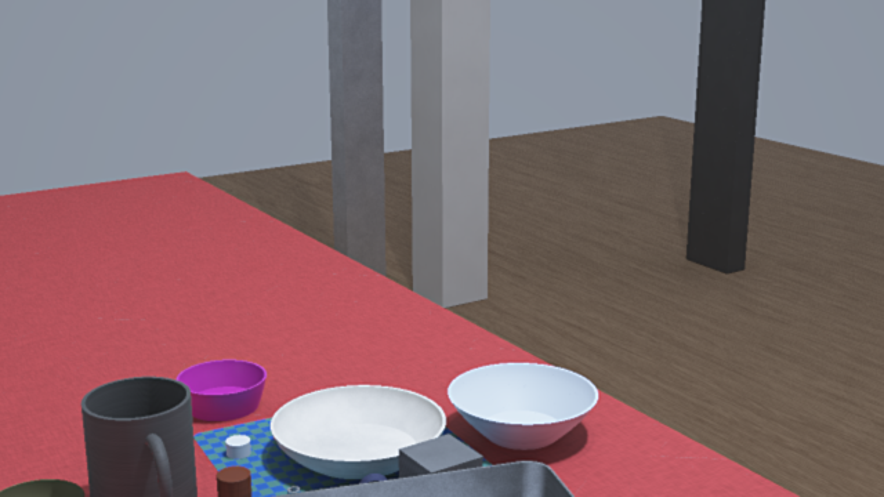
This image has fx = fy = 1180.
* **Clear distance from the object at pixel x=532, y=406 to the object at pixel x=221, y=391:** 17.7 cm
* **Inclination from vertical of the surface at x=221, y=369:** 14 degrees
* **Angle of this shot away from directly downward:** 73 degrees
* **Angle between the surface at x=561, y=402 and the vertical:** 43 degrees
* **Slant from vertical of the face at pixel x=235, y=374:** 16 degrees
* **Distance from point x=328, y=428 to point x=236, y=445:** 8.9 cm
